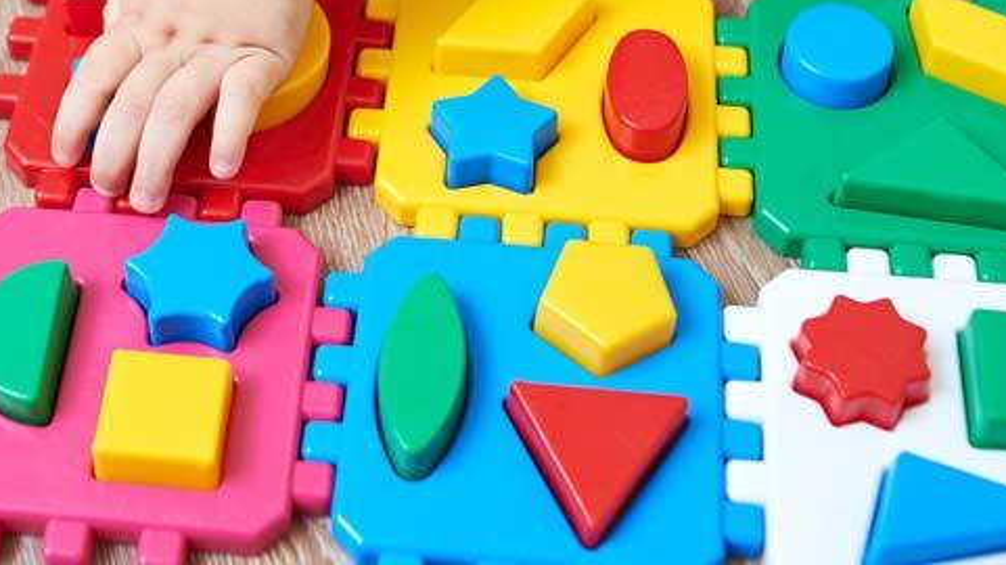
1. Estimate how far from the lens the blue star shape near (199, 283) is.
25.9 inches
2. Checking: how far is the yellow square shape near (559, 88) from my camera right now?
28.1 inches
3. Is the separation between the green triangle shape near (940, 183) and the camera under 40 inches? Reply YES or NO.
YES
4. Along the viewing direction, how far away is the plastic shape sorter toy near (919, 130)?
27.5 inches
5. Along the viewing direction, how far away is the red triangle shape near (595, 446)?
24.7 inches
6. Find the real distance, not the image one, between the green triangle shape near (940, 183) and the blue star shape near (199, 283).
8.0 inches
